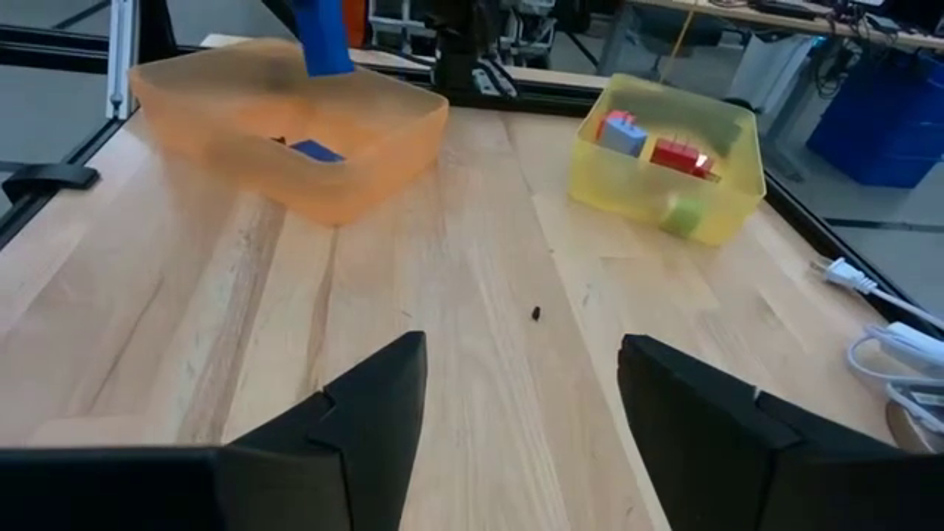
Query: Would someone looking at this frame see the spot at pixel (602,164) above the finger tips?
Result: Yes.
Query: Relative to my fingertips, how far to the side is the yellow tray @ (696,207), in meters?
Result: Roughly 0.204 m to the right.
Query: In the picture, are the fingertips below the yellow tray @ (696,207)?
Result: Yes.
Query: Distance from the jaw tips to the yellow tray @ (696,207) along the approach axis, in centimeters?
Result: Looks like 35.5 cm.
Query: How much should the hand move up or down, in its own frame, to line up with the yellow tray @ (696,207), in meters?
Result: Move 0.051 m down.
